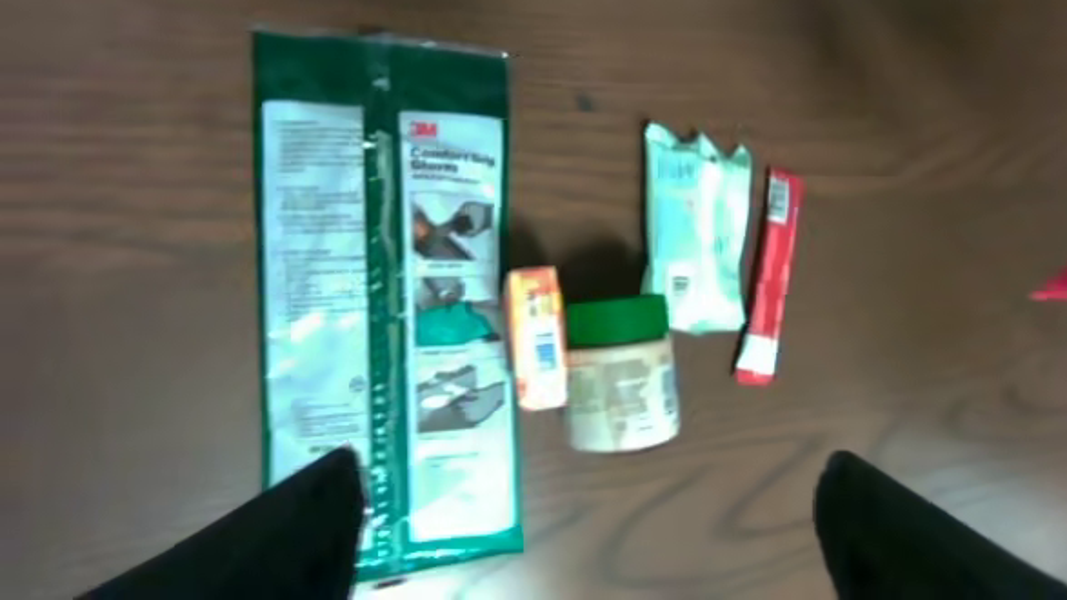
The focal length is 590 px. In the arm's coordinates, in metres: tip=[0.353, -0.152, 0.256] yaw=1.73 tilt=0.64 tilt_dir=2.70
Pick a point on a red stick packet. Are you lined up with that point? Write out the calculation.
Red stick packet: at (786, 190)
Where the gripper would land if lowered straight down: (406, 359)
Offset right in the picture: about 0.266 m
Offset up in the picture: about 0.118 m
Picture right, in the arm's axes = (cos(yaw), sin(yaw)) = (cos(1.73), sin(1.73)) = (-0.159, 0.987)
Picture up, in the arm's axes = (-sin(yaw), cos(yaw)) = (-0.987, -0.159)
Move = offset right * picture right + offset up * picture up = 0.266 * (-0.159, 0.987) + 0.118 * (-0.987, -0.159) = (-0.159, 0.244) m
New position = tip + move = (0.353, -0.152) + (-0.159, 0.244) = (0.194, 0.092) m
Distance to move = sqrt((-0.159)^2 + 0.244^2) = 0.291 m
Lined up (within 0.02 m)? 0.291 >= 0.02, so no
